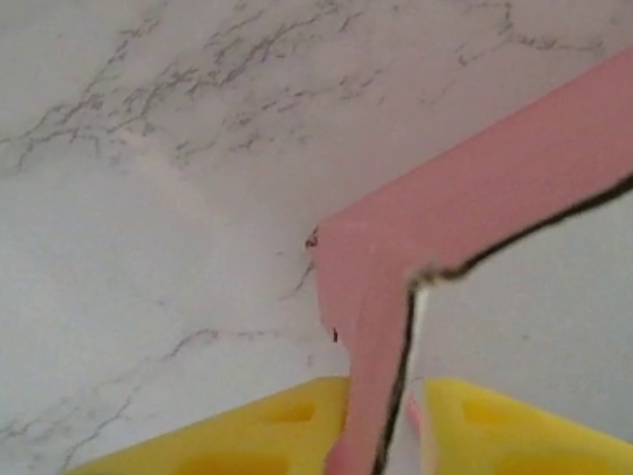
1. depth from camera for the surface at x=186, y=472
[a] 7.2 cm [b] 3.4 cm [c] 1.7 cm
a
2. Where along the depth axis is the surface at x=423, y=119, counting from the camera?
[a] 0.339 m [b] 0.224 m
b
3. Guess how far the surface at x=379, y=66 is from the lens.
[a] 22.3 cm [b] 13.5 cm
a
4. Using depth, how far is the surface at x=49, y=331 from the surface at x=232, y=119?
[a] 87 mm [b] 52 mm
a
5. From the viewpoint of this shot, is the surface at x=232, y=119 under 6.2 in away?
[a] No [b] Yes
a
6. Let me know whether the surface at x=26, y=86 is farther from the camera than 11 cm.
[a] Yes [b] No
a
